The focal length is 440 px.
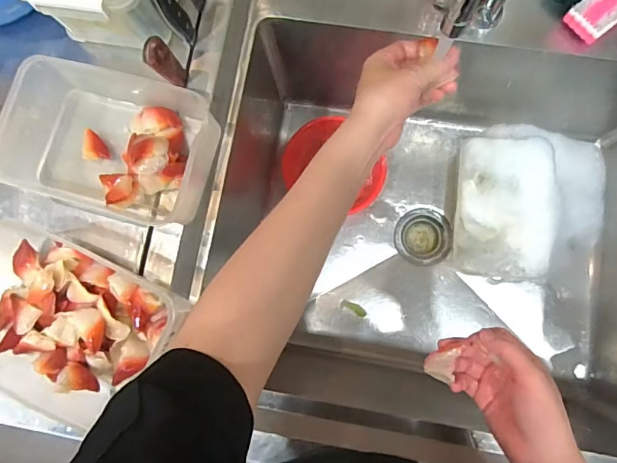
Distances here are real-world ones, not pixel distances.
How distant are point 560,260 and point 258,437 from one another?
2.068ft

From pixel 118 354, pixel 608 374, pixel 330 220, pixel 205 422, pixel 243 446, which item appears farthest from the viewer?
pixel 608 374

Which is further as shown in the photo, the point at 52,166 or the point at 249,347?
the point at 52,166

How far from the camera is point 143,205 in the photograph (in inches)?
23.06

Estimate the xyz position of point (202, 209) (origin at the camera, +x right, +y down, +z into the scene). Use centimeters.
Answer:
(-14.0, -3.0, 58.7)

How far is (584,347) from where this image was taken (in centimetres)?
80.7

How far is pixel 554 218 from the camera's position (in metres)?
0.756

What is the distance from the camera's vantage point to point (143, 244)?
0.594 m

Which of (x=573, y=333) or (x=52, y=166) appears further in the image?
(x=573, y=333)

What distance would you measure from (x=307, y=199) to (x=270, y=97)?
0.512m

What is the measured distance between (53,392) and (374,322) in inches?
21.17

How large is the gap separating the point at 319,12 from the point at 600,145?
0.625 m

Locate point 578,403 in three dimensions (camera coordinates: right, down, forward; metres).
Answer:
(0.493, 0.313, 0.806)

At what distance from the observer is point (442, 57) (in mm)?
401

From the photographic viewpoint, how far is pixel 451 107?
81.5cm

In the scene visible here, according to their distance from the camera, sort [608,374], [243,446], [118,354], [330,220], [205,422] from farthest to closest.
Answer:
[608,374] → [118,354] → [330,220] → [243,446] → [205,422]

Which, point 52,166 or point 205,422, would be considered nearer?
point 205,422

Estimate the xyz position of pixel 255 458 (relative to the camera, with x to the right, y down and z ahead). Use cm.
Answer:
(-6.2, 26.7, 53.8)

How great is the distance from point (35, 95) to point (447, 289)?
2.446 feet

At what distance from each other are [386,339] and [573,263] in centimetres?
38.5

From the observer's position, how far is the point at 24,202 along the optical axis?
2.023 feet

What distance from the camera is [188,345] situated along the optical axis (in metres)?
0.324

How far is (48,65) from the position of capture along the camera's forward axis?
563 mm
